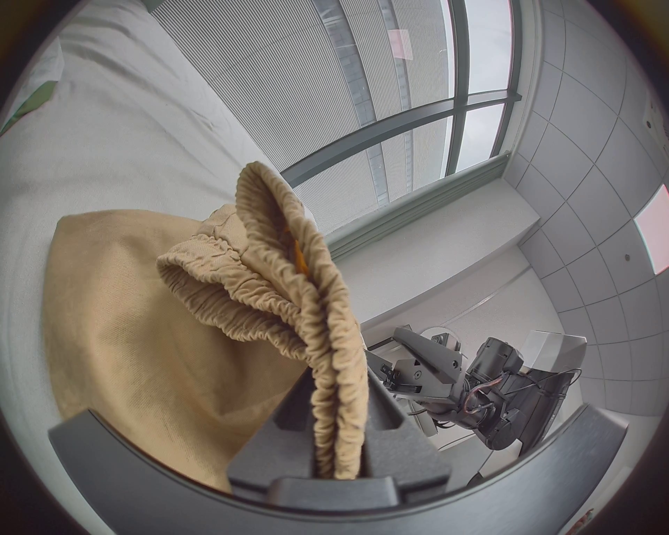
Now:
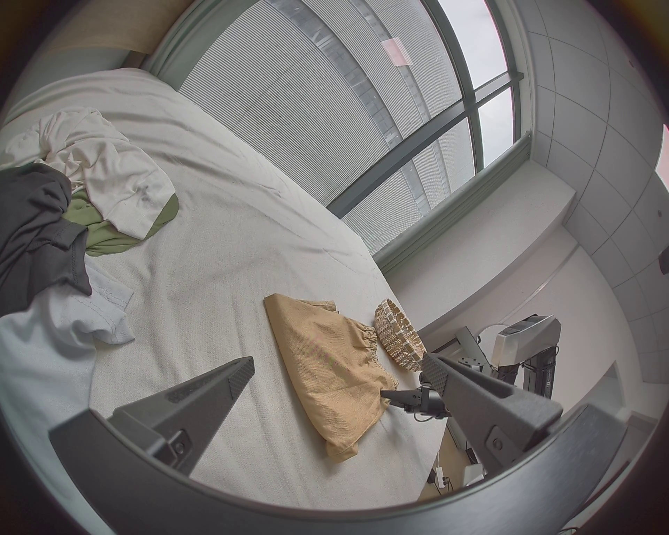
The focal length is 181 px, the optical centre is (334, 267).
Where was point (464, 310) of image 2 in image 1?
[407, 308]
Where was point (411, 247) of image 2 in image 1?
[363, 236]
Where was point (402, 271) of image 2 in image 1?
[350, 259]
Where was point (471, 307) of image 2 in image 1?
[414, 306]
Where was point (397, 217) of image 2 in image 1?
[353, 201]
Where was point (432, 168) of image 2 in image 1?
[400, 159]
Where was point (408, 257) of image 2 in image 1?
[358, 247]
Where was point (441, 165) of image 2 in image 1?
[409, 158]
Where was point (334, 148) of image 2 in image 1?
[300, 106]
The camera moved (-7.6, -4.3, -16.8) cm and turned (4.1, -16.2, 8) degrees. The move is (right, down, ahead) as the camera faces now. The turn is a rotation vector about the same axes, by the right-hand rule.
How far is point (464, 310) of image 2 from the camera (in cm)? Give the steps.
Same point in image 1: (407, 308)
Lens distortion: too large to triangulate
Estimated depth: about 198.8 cm
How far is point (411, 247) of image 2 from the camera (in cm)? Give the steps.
Same point in image 1: (363, 236)
Lens distortion: small
Without the rotation = (363, 236) rotated by (-4.1, 16.2, -8) degrees = (414, 239)
Shift in y = 239 - 247 = -8 px, too small to triangulate
Estimated depth: about 190.0 cm
